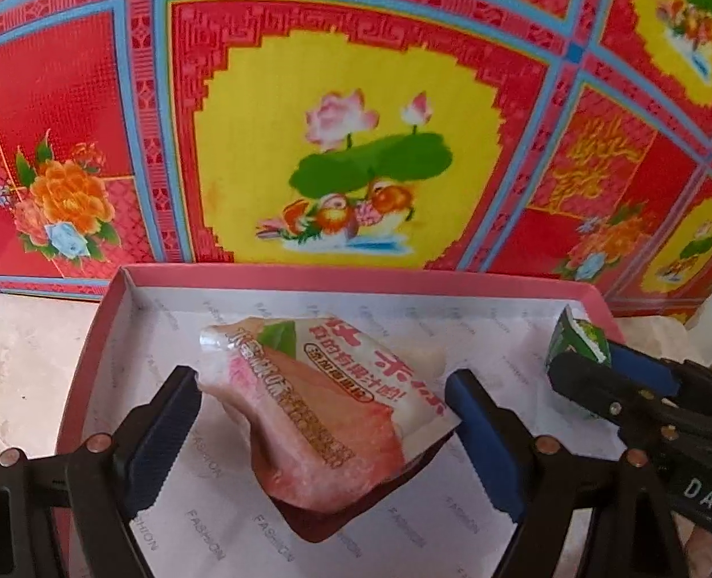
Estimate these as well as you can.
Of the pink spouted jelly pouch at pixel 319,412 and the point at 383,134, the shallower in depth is the pink spouted jelly pouch at pixel 319,412.
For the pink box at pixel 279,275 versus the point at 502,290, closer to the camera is the pink box at pixel 279,275.
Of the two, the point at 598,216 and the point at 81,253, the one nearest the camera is the point at 81,253.
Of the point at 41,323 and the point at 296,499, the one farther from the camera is the point at 41,323.
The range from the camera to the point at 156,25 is 0.07 meters.
